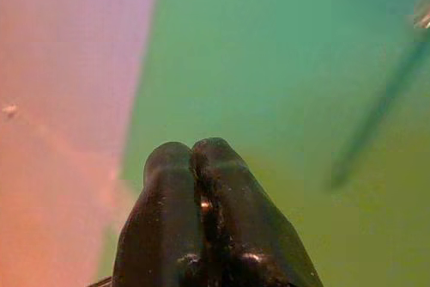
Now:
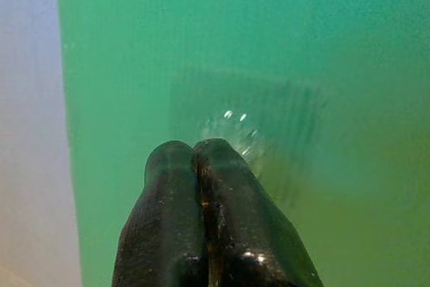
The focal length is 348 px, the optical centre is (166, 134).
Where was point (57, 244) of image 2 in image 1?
[85, 84]
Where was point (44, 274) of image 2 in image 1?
[60, 121]
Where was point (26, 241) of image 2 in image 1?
[47, 77]
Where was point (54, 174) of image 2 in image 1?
out of view
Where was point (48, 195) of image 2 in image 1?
[87, 12]
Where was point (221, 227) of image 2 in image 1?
on the gripper
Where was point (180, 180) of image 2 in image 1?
on the gripper
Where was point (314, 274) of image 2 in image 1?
on the gripper
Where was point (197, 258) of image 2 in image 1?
on the gripper
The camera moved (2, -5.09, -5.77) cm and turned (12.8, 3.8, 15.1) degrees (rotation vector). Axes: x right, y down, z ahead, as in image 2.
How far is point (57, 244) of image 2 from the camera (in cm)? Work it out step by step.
Match in image 1: (85, 84)
Lens distortion: small
Without the rotation = (85, 84) rotated by (-12.8, -3.8, -15.1) degrees = (60, 187)
Parallax in y = 187 - 244 = -57 px
Pixels from centre = 187 - 134 = 53 px
Depth = (focal length * move down - pixels from centre * move ahead) / parallax = (348 * (-5.09) - 53 * (-5.77)) / (-57) = (-1771.32 - (-305.81)) / (-57) = -1465.51 / (-57) = 25.7 cm
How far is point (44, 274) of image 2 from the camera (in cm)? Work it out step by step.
Match in image 1: (60, 121)
Lens distortion: small
Without the rotation = (60, 121) rotated by (-12.8, -3.8, -15.1) degrees = (42, 232)
Parallax in y = 232 - 274 = -42 px
Pixels from centre = 232 - 134 = 98 px
Depth = (focal length * move down - pixels from centre * move ahead) / parallax = (348 * (-5.09) - 98 * (-5.77)) / (-42) = (-1771.32 - (-565.46)) / (-42) = -1205.86 / (-42) = 28.7 cm
